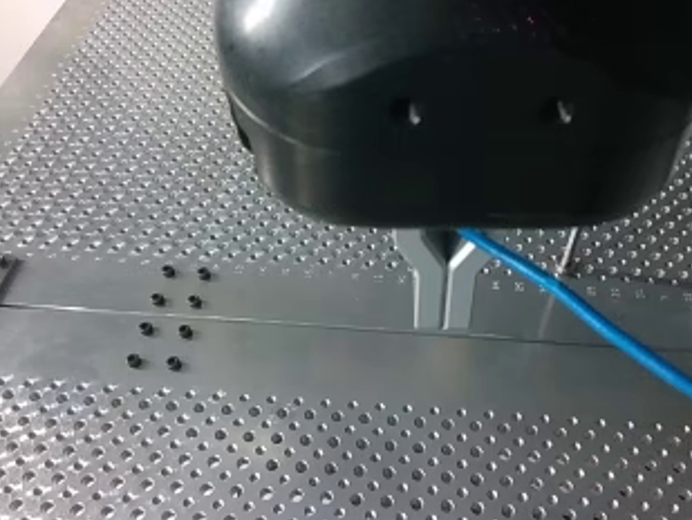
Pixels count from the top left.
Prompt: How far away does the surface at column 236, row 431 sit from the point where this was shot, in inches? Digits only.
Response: 19.1

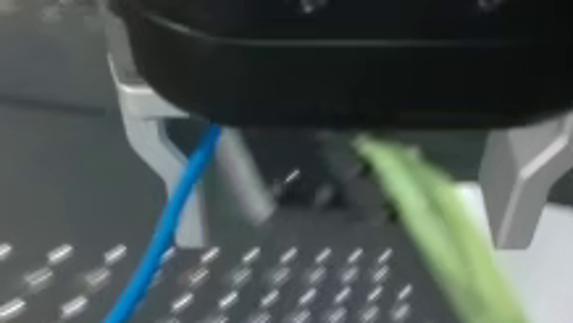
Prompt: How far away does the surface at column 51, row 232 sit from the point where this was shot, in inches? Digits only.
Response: 10.3

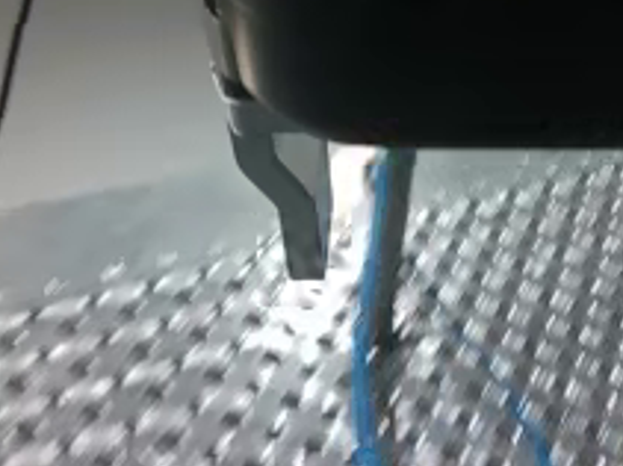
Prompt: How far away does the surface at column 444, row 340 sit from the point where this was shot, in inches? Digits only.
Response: 13.0

